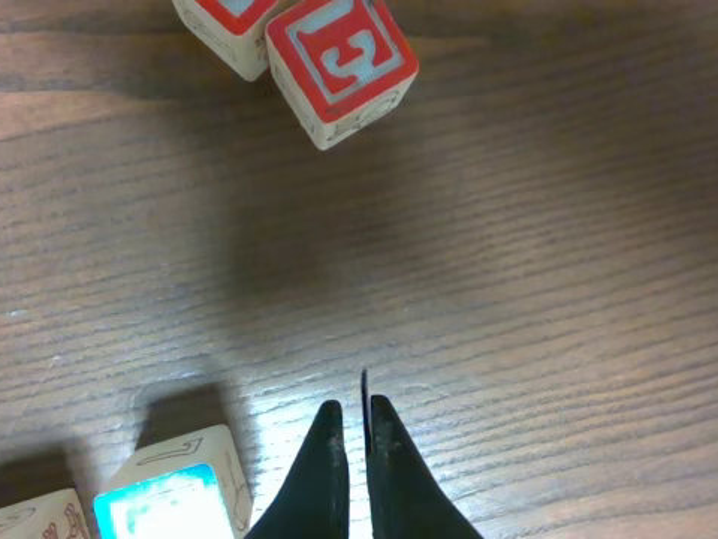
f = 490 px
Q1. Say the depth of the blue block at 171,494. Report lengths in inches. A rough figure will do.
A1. 5in

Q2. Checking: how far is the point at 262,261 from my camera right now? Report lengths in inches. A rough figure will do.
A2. 6in

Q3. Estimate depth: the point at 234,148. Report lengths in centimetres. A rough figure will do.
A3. 15cm

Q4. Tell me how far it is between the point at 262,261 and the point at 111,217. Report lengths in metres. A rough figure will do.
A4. 0.05m

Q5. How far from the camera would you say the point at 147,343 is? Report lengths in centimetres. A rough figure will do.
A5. 15cm

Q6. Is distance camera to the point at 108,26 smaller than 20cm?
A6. yes

